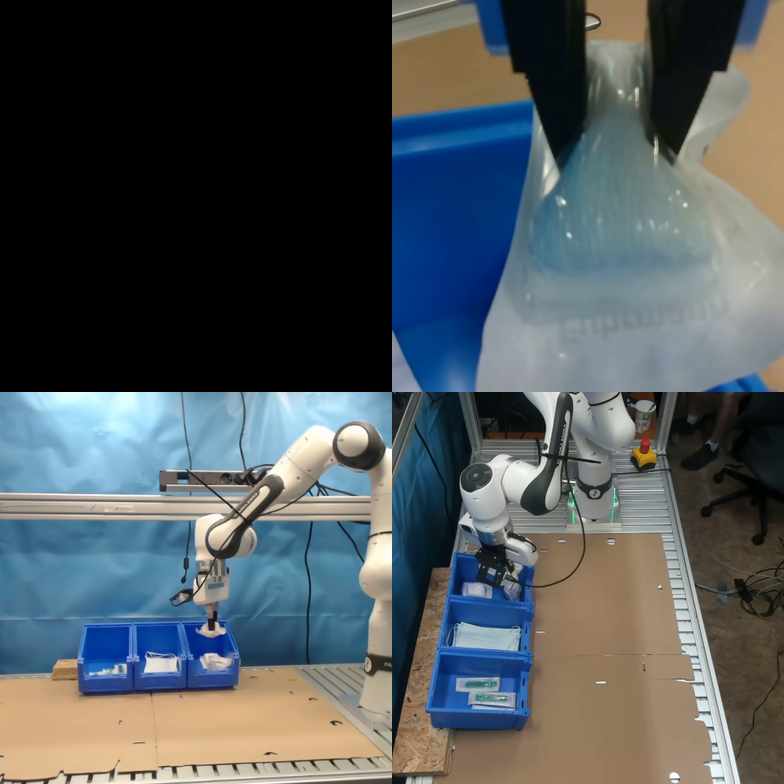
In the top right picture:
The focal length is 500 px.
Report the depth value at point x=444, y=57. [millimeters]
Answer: I'd estimate 392 mm.
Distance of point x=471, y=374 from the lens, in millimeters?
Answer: Roughly 241 mm.
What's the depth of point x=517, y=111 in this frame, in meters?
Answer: 0.179 m, roughly.
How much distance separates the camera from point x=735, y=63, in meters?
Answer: Around 0.402 m.
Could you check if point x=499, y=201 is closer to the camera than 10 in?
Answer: Yes.
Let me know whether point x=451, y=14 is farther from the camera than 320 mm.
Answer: Yes.
